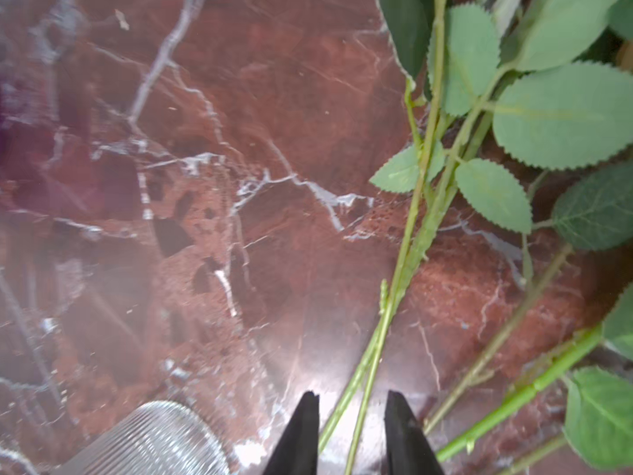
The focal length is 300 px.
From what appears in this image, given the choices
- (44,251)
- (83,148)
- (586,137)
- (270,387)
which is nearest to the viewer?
(586,137)

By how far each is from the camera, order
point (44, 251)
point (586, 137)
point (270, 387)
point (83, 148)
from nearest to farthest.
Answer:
point (586, 137) < point (270, 387) < point (83, 148) < point (44, 251)

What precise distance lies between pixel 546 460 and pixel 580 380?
1.70 inches

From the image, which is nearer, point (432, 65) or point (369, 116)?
point (432, 65)

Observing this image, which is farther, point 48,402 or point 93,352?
point 48,402

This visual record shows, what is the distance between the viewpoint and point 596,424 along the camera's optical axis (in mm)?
109

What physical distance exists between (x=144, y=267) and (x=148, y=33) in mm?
134

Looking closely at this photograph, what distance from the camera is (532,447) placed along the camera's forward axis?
128 mm

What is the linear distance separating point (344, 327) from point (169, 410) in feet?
0.417

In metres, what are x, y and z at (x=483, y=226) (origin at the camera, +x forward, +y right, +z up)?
(0.130, 0.077, 0.005)

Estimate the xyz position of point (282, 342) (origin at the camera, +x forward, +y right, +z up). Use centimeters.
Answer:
(17.2, -1.8, -5.5)

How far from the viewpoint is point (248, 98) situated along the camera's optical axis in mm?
169

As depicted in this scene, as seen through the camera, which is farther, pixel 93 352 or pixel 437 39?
pixel 93 352

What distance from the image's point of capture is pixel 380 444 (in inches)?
6.08

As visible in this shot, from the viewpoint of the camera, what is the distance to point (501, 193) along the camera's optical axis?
3.97 inches

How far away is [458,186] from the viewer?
0.361ft

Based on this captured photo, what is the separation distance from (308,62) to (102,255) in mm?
178

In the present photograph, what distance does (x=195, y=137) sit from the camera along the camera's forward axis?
184 millimetres

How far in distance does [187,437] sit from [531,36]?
0.247 meters

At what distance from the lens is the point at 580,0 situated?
83 mm

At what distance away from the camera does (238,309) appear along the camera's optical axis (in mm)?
181

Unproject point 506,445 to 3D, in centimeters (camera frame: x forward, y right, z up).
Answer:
(13.2, 9.0, -9.2)

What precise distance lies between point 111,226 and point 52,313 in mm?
84
